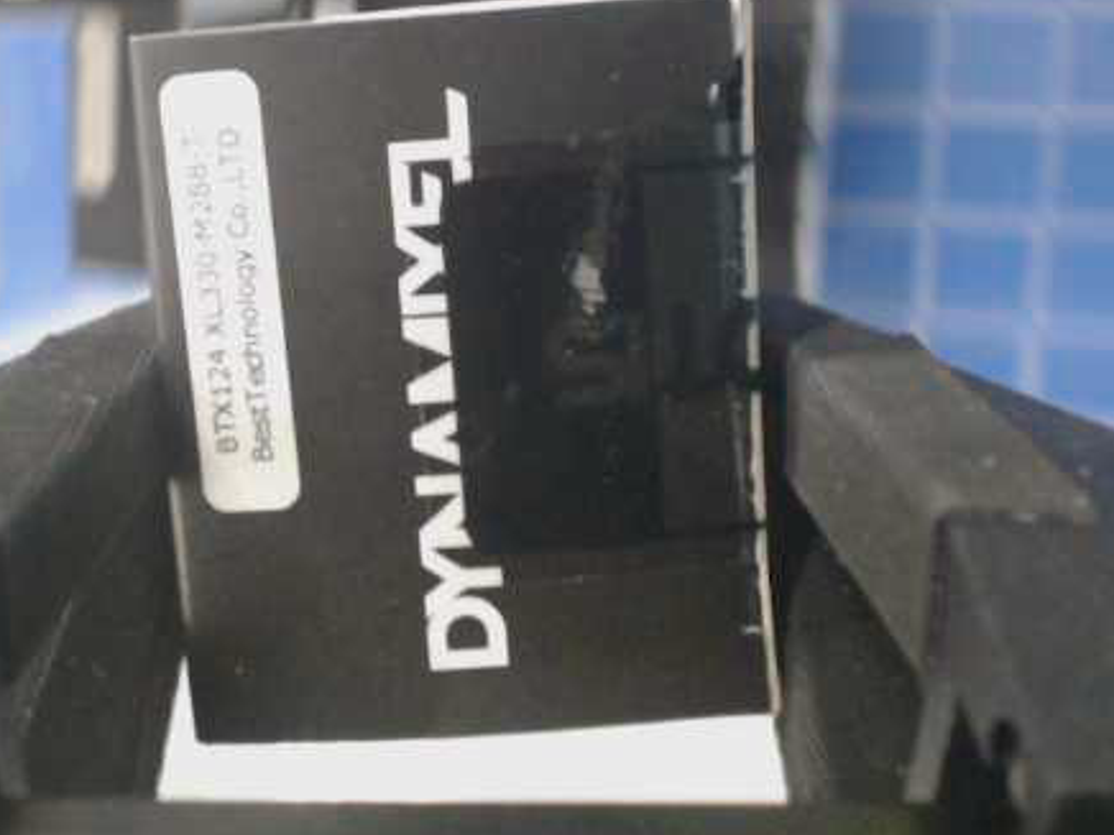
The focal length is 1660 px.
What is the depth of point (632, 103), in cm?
12.5
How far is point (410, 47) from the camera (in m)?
0.125
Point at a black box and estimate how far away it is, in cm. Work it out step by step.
Pixel: (456, 231)
Opposite edges: (439, 8), (496, 728)
Apparent span = sqrt((496 - 439)^2 + (728 - 8)^2) = 722 px
Actual span: about 5.8 cm
Depth = focal length * actual span / apparent span = 1660 * 5.8 / 722 = 13.3 cm
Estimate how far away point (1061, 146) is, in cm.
33.0
